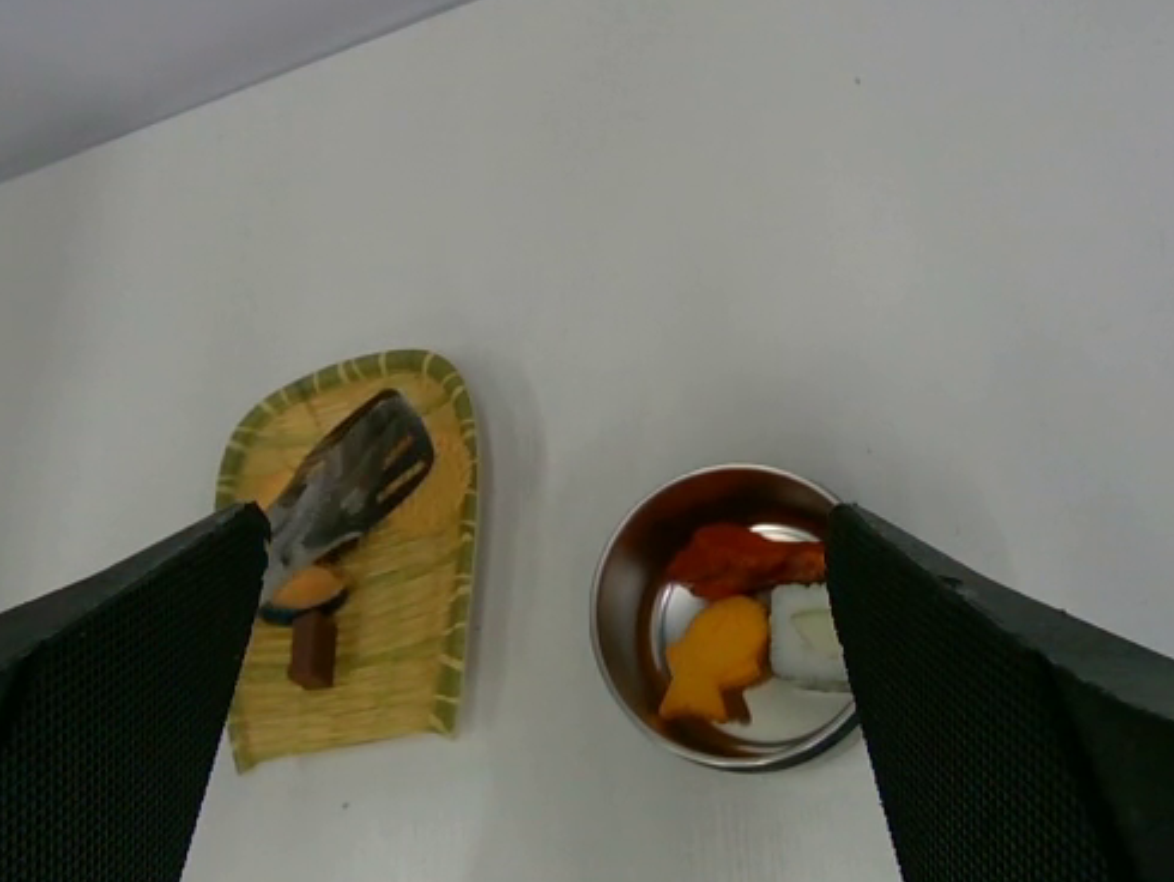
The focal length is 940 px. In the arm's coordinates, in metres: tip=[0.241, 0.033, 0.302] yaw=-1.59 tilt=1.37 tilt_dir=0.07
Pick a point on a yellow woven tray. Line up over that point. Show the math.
Yellow woven tray: pixel (408, 571)
Going straight down, the gripper lands at: (822, 732)
Offset right in the picture ≈ -0.202 m
Offset up in the picture ≈ 0.088 m
Picture right, in the arm's axes = (cos(yaw), sin(yaw)) = (cos(-1.59), sin(-1.59)) = (-0.019, -1.000)
Picture up, in the arm's axes = (-sin(yaw), cos(yaw)) = (1.000, -0.019)
Move = offset right × picture right + offset up × picture up = -0.202 × (-0.019, -1.000) + 0.088 × (1.000, -0.019) = (0.092, 0.200) m
New position = tip + move = (0.241, 0.033) + (0.092, 0.200) = (0.333, 0.233) m
Distance to move = √(0.092² + 0.200²) = 0.220 m
Lined up already (within 0.02 m)? 0.220 ≥ 0.02, so no
